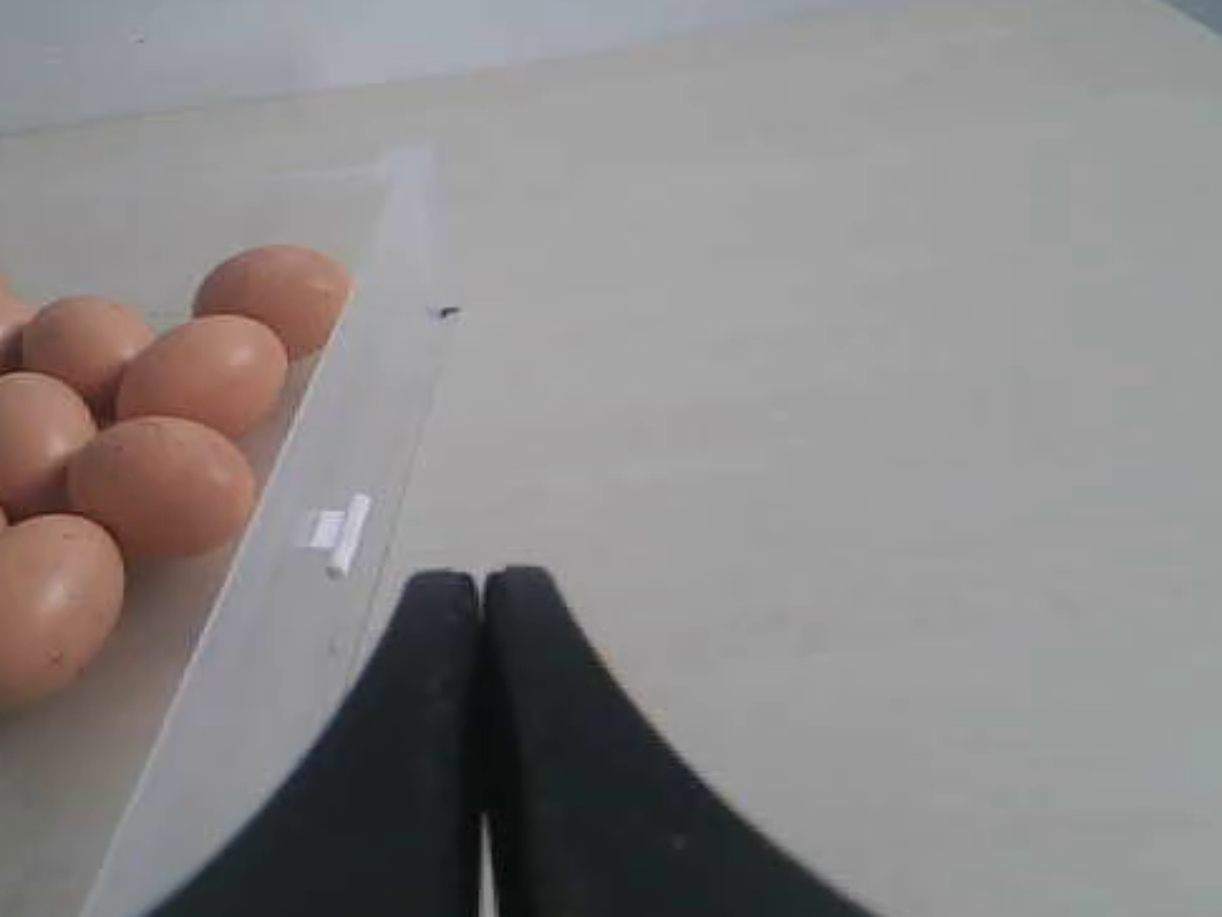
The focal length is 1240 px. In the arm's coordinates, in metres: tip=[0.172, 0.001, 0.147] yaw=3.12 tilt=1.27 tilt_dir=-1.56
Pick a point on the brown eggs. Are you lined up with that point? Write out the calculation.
Brown eggs: pixel (28, 442)
Going straight down, the gripper lands: below the image
Gap right in the image ≈ -0.145 m
Gap up in the image ≈ 0.203 m
Image right, in the arm's axes = (cos(yaw), sin(yaw)) = (cos(3.12), sin(3.12)) = (-1.000, 0.022)
Image up, in the arm's axes = (-sin(yaw), cos(yaw)) = (-0.022, -1.000)
Move = gap right × image right + gap up × image up = -0.145 × (-1.000, 0.022) + 0.203 × (-0.022, -1.000) = (0.141, -0.206) m
Target = tip + move = (0.172, 0.001) + (0.141, -0.206) = (0.313, -0.205) m
Length of the move = √(0.141² + (-0.206)²) = 0.250 m
Lined up (within 0.02 m)? 0.250 ≥ 0.02, so no
